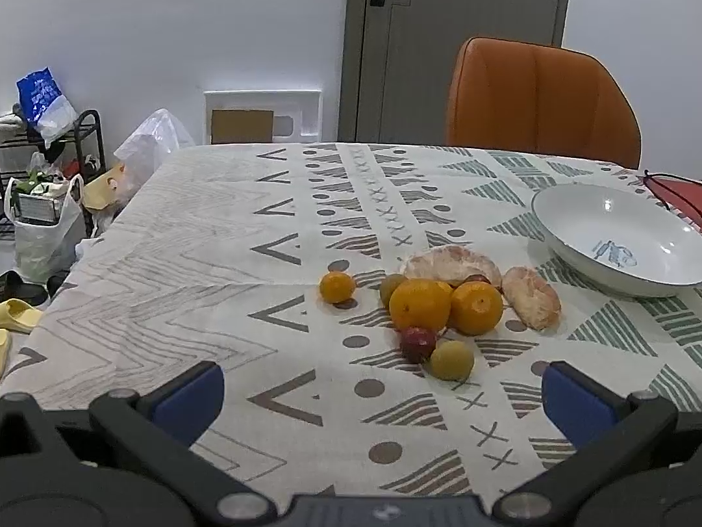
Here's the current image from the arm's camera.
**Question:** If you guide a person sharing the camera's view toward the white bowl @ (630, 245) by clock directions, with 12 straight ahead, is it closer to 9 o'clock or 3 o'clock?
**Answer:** 3 o'clock

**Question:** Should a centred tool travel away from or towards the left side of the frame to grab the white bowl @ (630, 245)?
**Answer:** away from

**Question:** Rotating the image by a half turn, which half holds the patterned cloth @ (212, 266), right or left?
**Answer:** right

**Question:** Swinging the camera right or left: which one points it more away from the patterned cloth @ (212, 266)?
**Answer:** right

